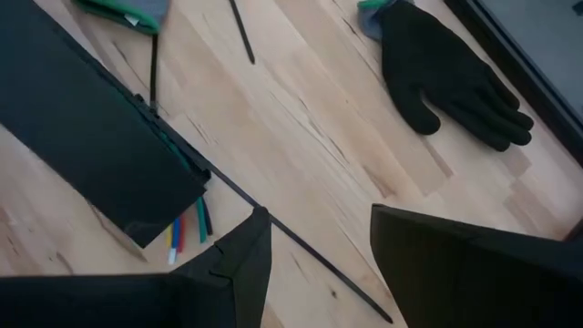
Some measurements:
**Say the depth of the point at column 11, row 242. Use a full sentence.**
The camera depth at the point at column 11, row 242 is 22.0 cm.

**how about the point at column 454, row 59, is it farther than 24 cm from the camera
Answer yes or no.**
Yes

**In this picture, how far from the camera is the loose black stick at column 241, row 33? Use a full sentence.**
From the viewpoint of this photo, the loose black stick at column 241, row 33 is 29.6 cm away.

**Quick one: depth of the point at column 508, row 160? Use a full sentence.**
From the viewpoint of this photo, the point at column 508, row 160 is 31.8 cm away.

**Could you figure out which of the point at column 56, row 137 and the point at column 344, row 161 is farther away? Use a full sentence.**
Looking at the point at column 56, row 137 and the point at column 344, row 161, the one further back is the point at column 344, row 161.

